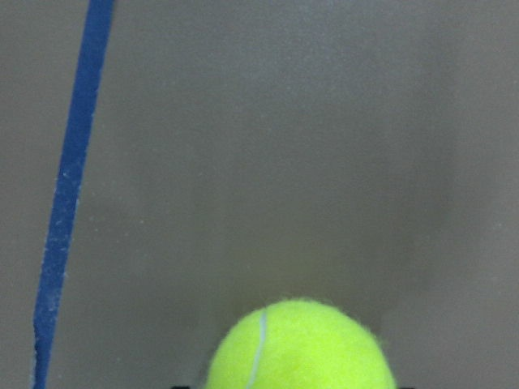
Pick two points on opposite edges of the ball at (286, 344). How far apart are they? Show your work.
True span ≈ 5.9 cm
Opposite edges: (220, 344), (378, 344)
Span in pixels = 378 - 220 = 158 px
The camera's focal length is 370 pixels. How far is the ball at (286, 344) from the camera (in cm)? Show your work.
Depth = focal length × true span / span in pixels = 370 × 5.9 / 158 = 13.8 cm
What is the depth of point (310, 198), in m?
0.16
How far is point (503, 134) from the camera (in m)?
0.16
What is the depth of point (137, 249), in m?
0.16
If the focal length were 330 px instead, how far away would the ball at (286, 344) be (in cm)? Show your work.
Depth = focal length × true span / span in pixels = 330 × 5.9 / 158 = 12.3 cm
